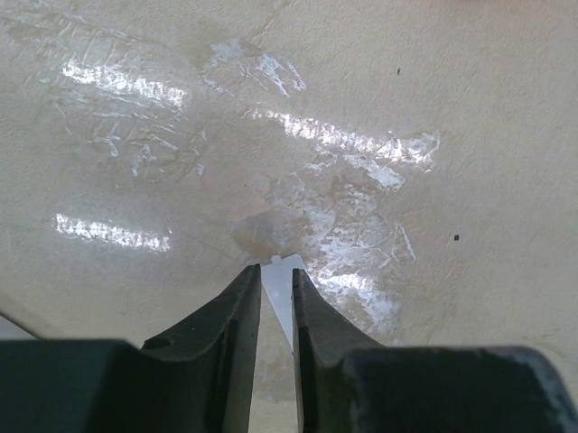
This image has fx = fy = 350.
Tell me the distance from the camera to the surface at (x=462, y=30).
It's about 16.9 cm away.
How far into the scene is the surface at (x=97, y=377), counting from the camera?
Somewhere near 3.1 cm.
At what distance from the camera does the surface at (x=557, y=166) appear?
Its depth is about 18.9 cm.
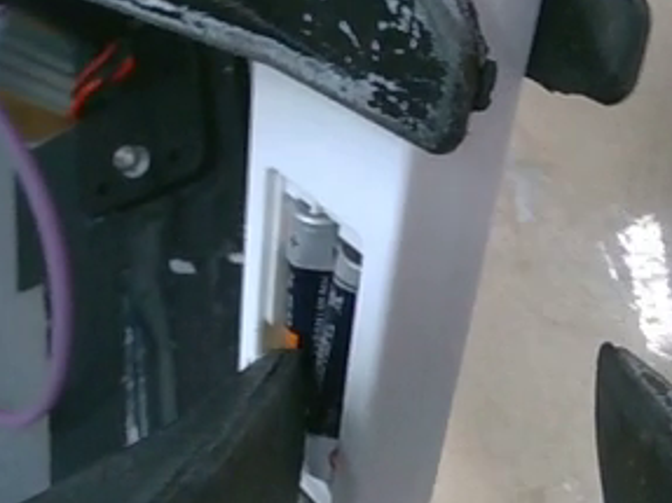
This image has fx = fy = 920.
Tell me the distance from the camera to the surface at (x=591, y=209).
It's about 27.7 cm away.
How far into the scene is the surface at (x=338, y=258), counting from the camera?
Somewhere near 13.5 cm.
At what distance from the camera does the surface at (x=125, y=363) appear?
Its depth is about 37.3 cm.
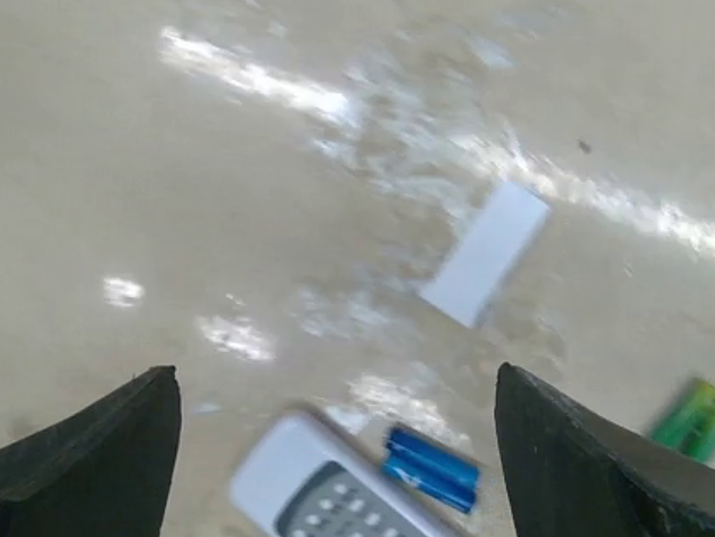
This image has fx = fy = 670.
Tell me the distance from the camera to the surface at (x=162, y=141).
It's about 30.4 cm away.
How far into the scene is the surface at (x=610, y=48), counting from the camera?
Somewhere near 27.3 cm.
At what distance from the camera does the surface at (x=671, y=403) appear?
Its depth is about 27.7 cm.
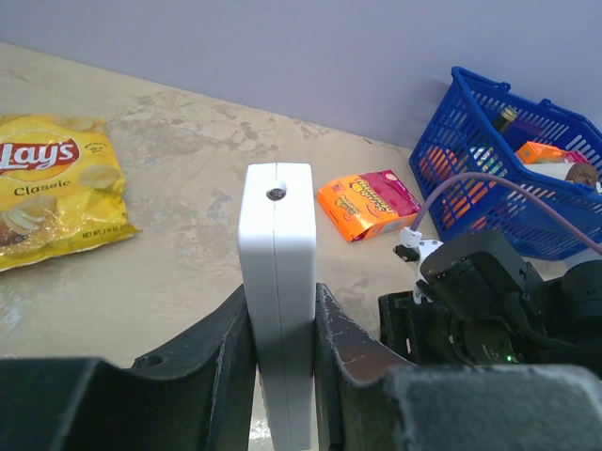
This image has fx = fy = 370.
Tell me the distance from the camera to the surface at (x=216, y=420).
It's about 7.0 cm away.
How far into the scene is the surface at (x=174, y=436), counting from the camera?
Somewhere near 5.5 cm.
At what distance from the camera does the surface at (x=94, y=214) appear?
Its depth is about 40.3 cm.
